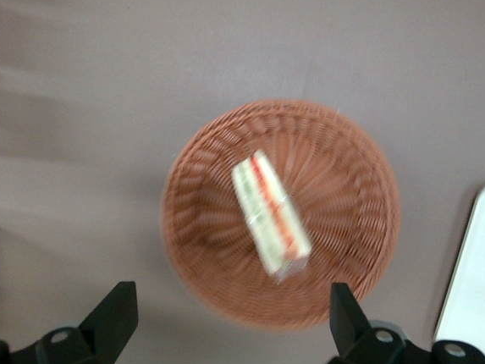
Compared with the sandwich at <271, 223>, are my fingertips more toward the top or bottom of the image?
The fingertips are nearer the bottom of the image than the sandwich at <271, 223>.
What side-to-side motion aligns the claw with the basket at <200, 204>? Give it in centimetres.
My estimate is 7 cm left.
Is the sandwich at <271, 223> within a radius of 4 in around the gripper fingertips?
no
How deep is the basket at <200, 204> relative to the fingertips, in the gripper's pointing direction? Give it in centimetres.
28 cm from the fingertips.
